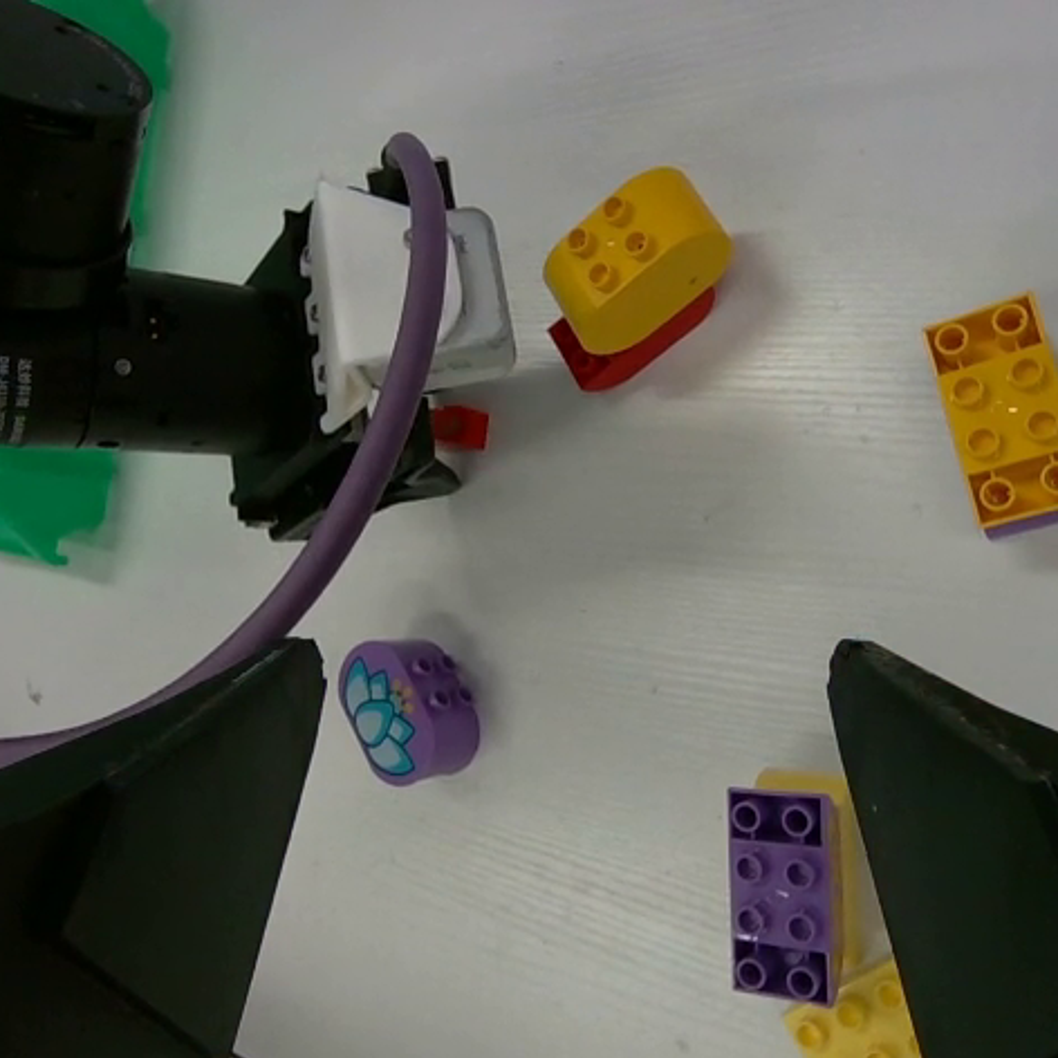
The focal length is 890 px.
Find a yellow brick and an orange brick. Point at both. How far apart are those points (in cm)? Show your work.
Yellow brick: at (848, 1034), depth ≈ 28.3 cm
Orange brick: at (1009, 411), depth ≈ 24.9 cm
Offset in the image plane ≈ 20.0 cm
Depth offset = 28.3 - 24.9 = 3.4 cm
Straight-line distance = √(offset in the image plane² + depth offset²) = √(20.0² + 3.4²) = 20.3 cm
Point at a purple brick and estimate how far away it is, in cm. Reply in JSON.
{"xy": [787, 891], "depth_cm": 26.8}
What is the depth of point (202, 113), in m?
0.50
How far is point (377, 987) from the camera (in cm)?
39.1
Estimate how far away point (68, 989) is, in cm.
7.8
